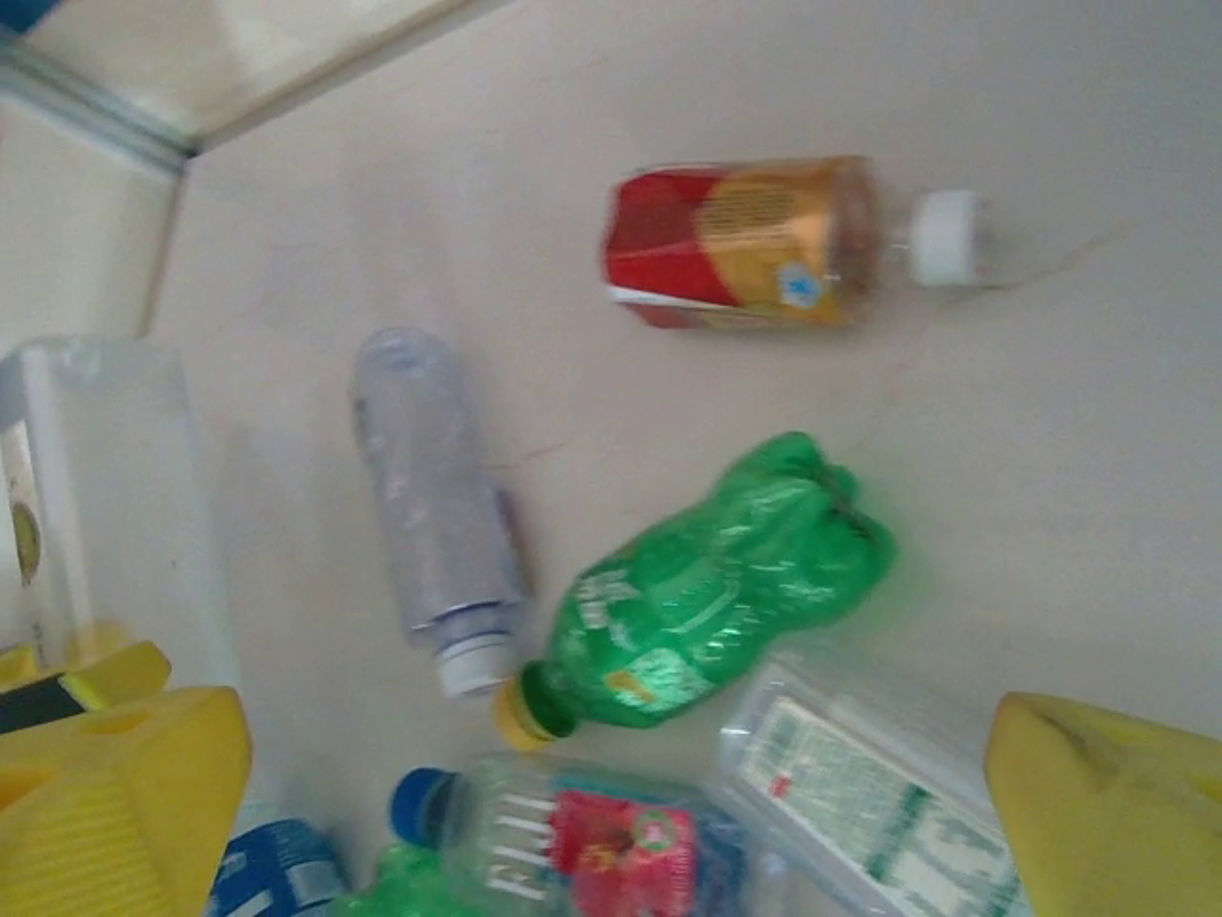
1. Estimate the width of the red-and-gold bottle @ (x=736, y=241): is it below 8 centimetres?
Yes
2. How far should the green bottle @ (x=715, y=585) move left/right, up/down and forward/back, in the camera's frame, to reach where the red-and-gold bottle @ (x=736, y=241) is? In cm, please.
Right: 1.1 centimetres, then up: 11.4 centimetres, then forward: 2.4 centimetres
